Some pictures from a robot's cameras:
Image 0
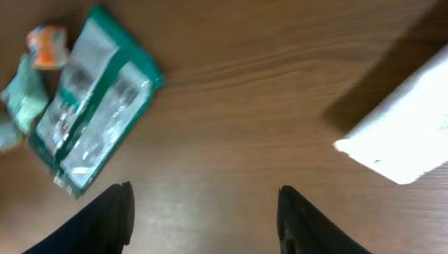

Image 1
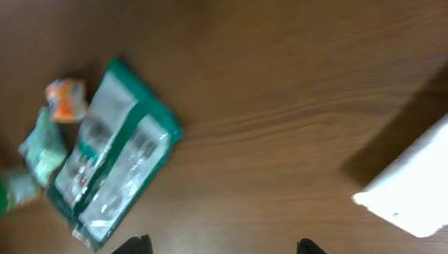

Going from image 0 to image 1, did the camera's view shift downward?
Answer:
no
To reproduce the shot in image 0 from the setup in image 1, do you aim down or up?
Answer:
down
